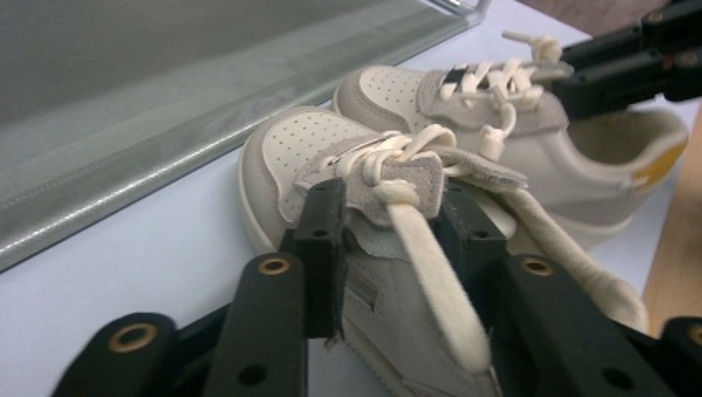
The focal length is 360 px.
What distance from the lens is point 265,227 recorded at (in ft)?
0.439

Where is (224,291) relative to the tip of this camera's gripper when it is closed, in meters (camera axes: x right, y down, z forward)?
(-0.059, 0.029, 0.026)

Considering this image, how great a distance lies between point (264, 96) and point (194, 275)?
11.9 centimetres

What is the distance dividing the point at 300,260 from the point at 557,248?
0.228ft

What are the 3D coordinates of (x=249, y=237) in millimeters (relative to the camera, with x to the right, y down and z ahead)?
(-45, 17, 157)

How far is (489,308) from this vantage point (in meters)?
0.076

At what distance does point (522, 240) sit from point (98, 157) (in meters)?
0.181

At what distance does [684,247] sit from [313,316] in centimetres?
23.0

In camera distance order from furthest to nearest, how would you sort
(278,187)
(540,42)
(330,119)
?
(540,42) → (330,119) → (278,187)

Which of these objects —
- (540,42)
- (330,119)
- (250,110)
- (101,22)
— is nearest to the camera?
(330,119)

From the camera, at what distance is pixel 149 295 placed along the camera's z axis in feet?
0.439

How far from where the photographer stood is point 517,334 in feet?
0.213

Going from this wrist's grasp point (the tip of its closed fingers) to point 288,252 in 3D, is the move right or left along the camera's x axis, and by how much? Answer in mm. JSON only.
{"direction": "left", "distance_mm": 24}

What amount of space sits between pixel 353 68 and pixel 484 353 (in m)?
0.224

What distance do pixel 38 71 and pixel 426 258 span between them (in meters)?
0.237

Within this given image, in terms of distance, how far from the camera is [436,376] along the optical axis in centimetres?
7.8

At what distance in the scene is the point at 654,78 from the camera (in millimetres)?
149

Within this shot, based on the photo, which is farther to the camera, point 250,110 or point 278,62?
point 278,62

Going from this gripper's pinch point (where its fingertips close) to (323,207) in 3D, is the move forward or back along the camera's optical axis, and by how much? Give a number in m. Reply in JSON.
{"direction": "back", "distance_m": 0.023}

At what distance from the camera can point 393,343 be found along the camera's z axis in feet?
0.296

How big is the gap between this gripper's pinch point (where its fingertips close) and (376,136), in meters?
0.033

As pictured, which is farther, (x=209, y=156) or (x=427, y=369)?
(x=209, y=156)

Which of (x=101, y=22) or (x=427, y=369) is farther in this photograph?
(x=101, y=22)

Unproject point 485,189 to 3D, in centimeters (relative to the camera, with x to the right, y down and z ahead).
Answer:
(4.2, -0.3, 11.1)

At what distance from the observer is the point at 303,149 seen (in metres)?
0.139

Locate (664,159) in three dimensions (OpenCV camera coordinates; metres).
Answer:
(0.123, -0.015, 0.139)

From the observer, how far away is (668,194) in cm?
22.6
